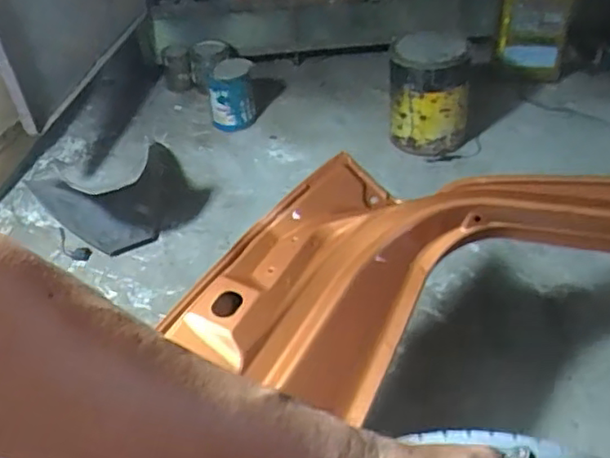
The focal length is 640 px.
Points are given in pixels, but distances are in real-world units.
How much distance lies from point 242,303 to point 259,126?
2.693 ft

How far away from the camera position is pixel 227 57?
1.449m

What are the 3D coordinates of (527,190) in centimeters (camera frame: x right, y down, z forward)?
(27.1, -4.6, 77.5)

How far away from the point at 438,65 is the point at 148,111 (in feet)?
2.266

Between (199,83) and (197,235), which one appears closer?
(197,235)

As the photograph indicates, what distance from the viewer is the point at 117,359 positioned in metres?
0.290

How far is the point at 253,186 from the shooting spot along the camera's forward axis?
1.307 meters

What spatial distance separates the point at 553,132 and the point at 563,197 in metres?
0.726

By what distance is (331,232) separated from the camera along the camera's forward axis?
2.566 ft

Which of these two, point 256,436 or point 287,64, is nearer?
point 256,436

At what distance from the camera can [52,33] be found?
118.8 cm

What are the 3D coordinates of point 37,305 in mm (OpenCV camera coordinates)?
(-118, 34, 279)

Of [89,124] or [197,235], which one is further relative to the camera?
[89,124]

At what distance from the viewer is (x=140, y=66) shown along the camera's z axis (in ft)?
5.286

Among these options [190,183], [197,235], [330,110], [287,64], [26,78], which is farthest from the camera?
[287,64]

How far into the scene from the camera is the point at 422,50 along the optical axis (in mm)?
1270

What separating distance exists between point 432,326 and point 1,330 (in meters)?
0.819

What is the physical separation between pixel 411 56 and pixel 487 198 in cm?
59.2

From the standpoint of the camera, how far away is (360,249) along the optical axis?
2.521 ft

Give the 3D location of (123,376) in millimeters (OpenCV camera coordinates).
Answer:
(-83, 67, 290)

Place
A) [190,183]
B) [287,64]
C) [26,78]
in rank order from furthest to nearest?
[287,64]
[190,183]
[26,78]

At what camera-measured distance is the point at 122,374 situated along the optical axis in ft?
0.949

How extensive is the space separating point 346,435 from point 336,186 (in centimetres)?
55.5
